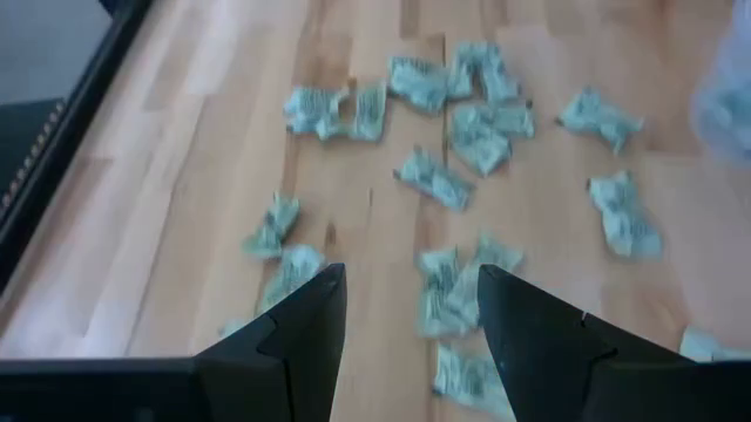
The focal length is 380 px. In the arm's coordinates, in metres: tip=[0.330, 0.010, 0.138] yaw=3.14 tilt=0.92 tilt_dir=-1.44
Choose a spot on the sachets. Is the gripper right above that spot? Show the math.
Sachets: pixel (434, 177)
Spot straight below the gripper: (436, 366)
Offset right in the image ≈ 0.010 m
Offset up in the image ≈ 0.123 m
Image right, in the arm's axes = (cos(yaw), sin(yaw)) = (cos(3.14), sin(3.14)) = (-1.000, 0.002)
Image up, in the arm's axes = (-sin(yaw), cos(yaw)) = (-0.002, -1.000)
Move = offset right × image right + offset up × image up = 0.010 × (-1.000, 0.002) + 0.123 × (-0.002, -1.000) = (-0.010, -0.123) m
Target = tip + move = (0.330, 0.010) + (-0.010, -0.123) = (0.320, -0.113) m
Distance to move = √((-0.010)² + (-0.123)²) = 0.123 m
Lined up (within 0.02 m)? 0.123 ≥ 0.02, so no
